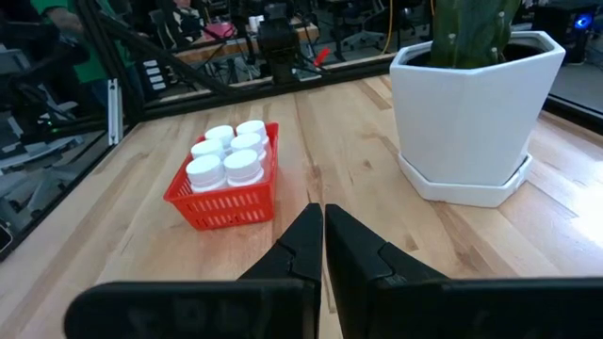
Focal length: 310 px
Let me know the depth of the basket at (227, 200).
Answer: 30.8 cm.
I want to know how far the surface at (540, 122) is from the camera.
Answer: 40.9 cm.
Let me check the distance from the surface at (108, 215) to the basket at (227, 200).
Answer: 20.5 cm.
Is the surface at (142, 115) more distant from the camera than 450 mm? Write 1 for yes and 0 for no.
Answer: 1
